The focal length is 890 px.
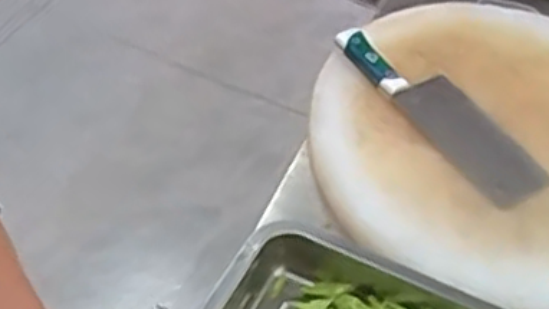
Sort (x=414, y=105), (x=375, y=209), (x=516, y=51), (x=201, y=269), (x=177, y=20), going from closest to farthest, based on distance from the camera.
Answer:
(x=375, y=209) → (x=414, y=105) → (x=516, y=51) → (x=201, y=269) → (x=177, y=20)

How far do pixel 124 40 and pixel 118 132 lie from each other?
0.937ft

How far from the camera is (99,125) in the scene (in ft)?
7.08

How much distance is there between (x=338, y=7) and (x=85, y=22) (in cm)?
65.4

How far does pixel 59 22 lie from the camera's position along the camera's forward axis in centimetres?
230.3

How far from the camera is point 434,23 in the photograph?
1.09m

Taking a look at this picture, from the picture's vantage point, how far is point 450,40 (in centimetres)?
106.3

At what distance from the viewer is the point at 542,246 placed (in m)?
0.84

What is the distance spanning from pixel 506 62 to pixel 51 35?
1488mm

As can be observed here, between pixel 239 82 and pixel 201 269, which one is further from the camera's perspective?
pixel 239 82

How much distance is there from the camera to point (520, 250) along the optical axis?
838 mm

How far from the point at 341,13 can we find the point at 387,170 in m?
1.57

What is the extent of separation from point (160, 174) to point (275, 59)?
45.5 centimetres

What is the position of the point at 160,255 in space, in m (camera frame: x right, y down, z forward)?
(-0.238, 0.212, 1.896)

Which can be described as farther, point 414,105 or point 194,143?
point 194,143

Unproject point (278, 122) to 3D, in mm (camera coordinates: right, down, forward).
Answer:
(10, -77, 2208)

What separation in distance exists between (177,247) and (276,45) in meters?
0.68

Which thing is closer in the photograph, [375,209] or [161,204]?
[375,209]

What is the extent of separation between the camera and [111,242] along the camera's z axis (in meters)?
1.92

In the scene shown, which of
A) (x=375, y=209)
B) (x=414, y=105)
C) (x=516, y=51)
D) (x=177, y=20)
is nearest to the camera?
(x=375, y=209)

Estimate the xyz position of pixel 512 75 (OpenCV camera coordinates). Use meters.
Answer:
(0.276, -0.092, 1.024)

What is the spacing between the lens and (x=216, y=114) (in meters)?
2.23

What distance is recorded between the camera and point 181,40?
7.726 feet
